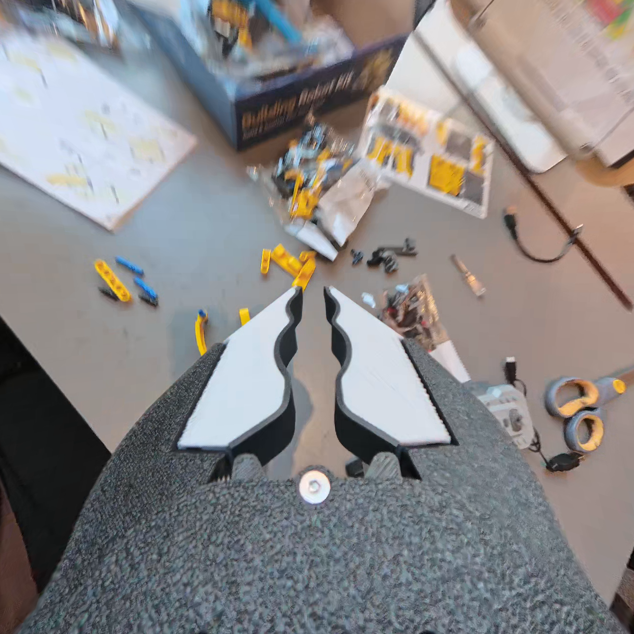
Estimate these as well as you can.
Tell me the distance from the camera to point [76, 296]. No need to be exact.
That's 9 inches.

Point [258, 205] further away than point [577, 336]?
no

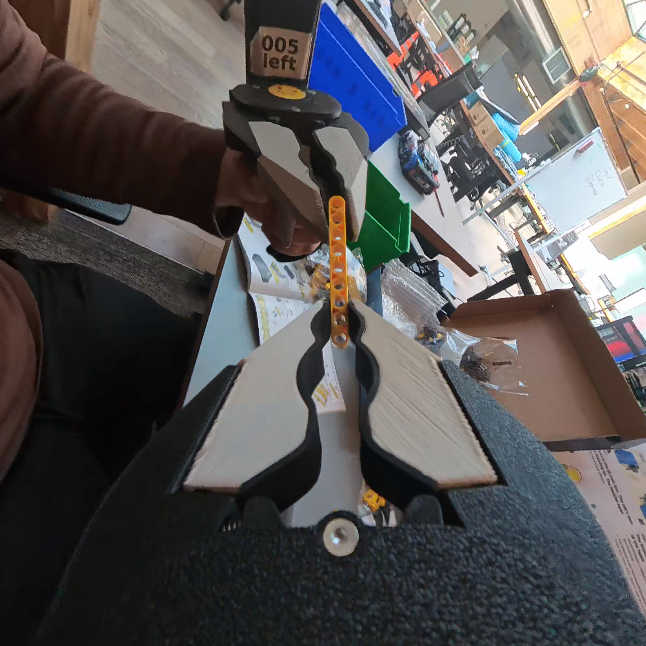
Tell me the distance from the camera to point [578, 325]. No need to be exact.
That's 23 inches.

Point [159, 272] further away than point [105, 123]?
yes

